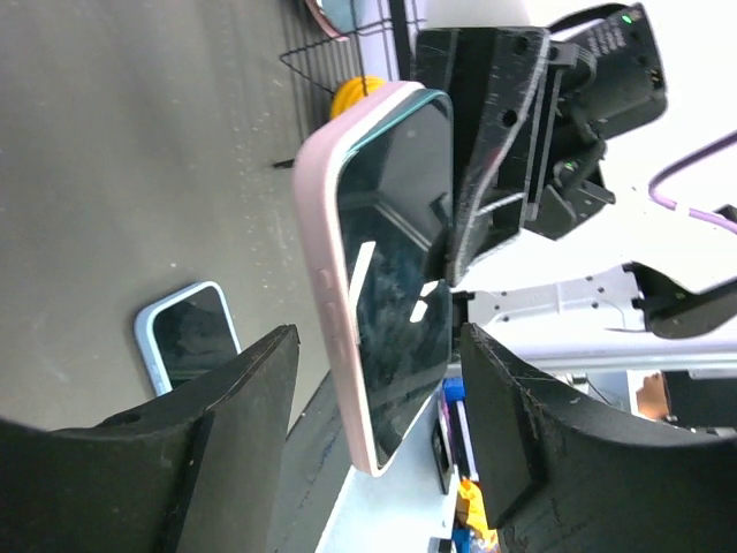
Prompt: What is the forward (approach-axis) distance from the jaw tips to the phone located at x=185, y=333 (cm)?
Response: Approx. 8.0cm

Prompt: Does the end effector need a leftward or rightward shift to align with the phone located at x=185, y=333?
Response: Left

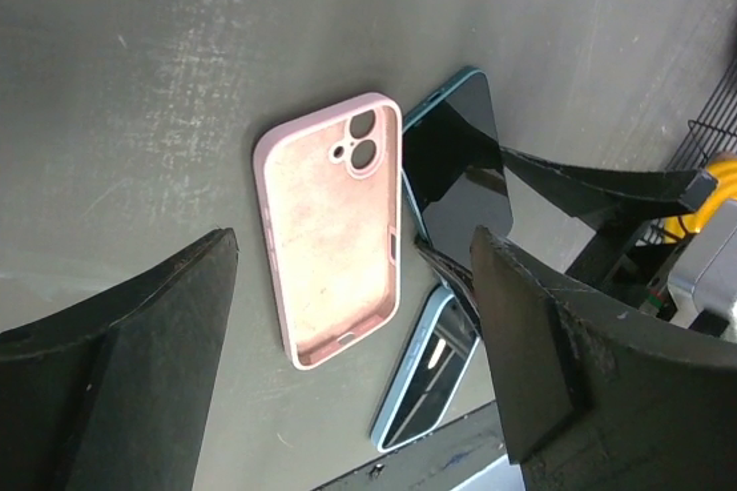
Prompt: What is the forward (approach-axis) distance from the jaw tips to the light blue case located at x=382, y=427 (cm)?
Response: Approx. 2.5cm

Prompt: Does the end effector need a leftward or rightward shift to align with the light blue case located at x=382, y=427?
Response: Right

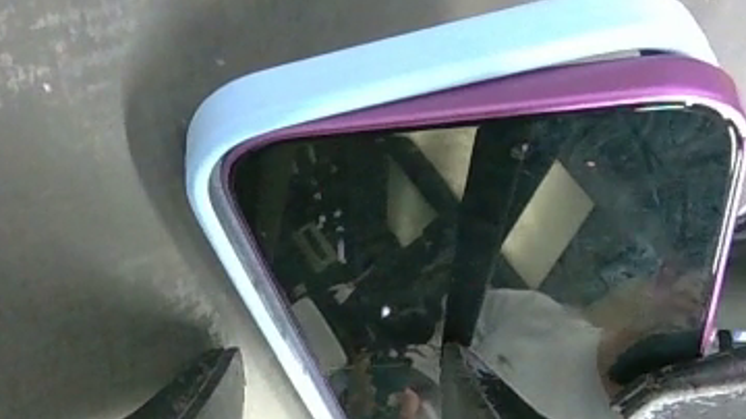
Prompt: Does the end effector need a leftward or rightward shift to align with the phone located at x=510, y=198?
Response: Right

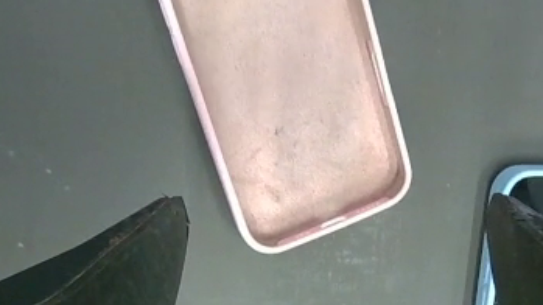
Prompt: Does the end effector need a leftward or rightward shift to align with the light blue case located at x=511, y=176?
Response: Right

